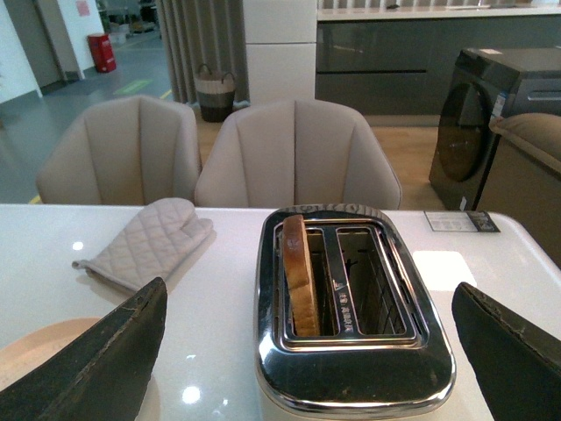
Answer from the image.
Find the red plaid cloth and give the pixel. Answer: red plaid cloth not visible
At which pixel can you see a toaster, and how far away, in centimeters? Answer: (351, 350), 25.5 cm
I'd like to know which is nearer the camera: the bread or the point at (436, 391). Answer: point at (436, 391)
